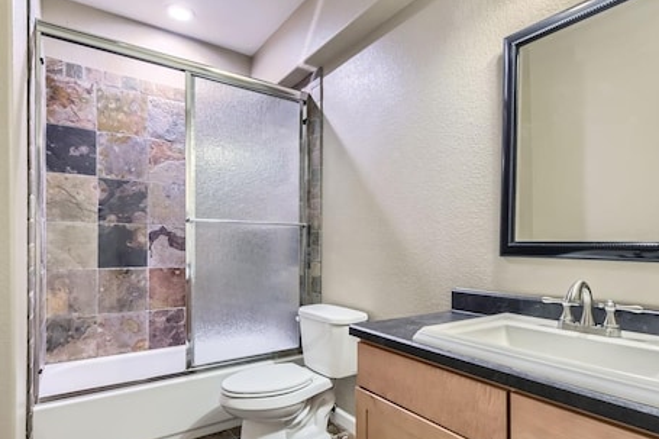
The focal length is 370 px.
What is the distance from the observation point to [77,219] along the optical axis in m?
2.45

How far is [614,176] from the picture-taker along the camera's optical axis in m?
1.21

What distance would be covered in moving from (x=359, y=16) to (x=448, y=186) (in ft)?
3.33

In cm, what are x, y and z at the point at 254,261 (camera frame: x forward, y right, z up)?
(237, -48, -28)

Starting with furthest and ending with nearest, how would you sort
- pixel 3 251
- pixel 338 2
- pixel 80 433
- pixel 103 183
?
pixel 103 183 → pixel 338 2 → pixel 80 433 → pixel 3 251

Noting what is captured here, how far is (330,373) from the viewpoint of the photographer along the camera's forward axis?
1.96 meters

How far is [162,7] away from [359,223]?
190 cm

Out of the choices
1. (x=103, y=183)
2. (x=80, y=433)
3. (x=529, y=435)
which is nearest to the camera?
(x=529, y=435)

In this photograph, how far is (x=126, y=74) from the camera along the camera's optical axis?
2.70 meters

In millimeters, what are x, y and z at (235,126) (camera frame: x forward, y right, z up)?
(2380, -590, 568)

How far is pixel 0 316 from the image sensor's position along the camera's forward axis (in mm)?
1191

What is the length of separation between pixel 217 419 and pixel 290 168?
1.62 metres

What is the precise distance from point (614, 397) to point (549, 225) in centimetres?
78

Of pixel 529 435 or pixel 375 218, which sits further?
pixel 375 218

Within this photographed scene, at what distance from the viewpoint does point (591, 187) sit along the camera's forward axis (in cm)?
126

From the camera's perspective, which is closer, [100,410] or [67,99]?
[100,410]

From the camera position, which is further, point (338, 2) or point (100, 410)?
point (338, 2)

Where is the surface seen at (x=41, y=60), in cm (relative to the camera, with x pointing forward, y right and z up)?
(205, -154, 84)

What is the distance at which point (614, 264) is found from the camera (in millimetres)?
1175

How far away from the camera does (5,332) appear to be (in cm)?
119

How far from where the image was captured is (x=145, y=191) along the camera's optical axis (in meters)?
2.70

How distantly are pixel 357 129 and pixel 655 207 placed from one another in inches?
56.5

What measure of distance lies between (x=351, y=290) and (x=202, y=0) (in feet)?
6.61
